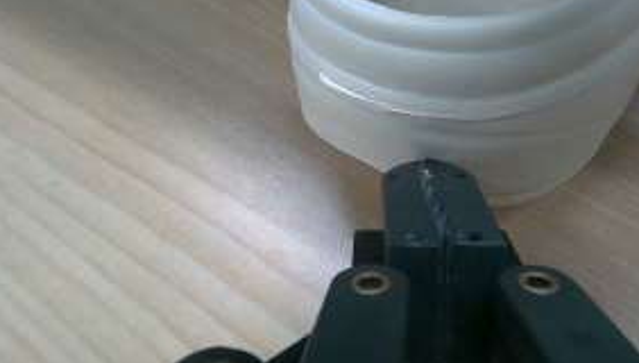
How far does the camera sit from the spot at pixel [624, 330], in inches? Round it. Format: JSON
=> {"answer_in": 4}
Given the spot at pixel [243, 98] and the spot at pixel [130, 44], return the one closer to the camera. Format: JSON
=> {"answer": "spot at pixel [243, 98]"}
How far away does the spot at pixel [572, 225] sit from the point where this was shot, in inches? Round it. Format: JSON
=> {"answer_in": 5}
